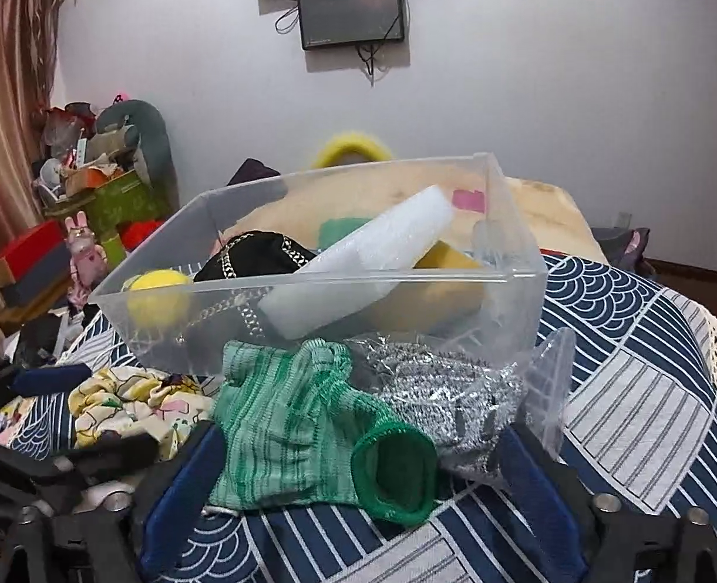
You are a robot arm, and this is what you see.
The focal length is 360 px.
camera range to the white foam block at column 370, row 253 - 168 mm
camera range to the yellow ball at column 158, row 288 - 166 mm
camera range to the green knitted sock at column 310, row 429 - 145 mm
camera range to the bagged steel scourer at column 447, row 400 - 133 mm
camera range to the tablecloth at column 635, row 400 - 135 mm
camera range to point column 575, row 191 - 1359 mm
